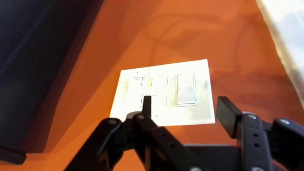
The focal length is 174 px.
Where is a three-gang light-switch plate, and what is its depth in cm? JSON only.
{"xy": [171, 93], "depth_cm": 28.1}
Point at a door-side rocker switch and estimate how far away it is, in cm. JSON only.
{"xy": [186, 89], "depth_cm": 27.9}
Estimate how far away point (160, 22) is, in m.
0.390
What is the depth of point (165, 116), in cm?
26.2
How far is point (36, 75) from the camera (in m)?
0.317
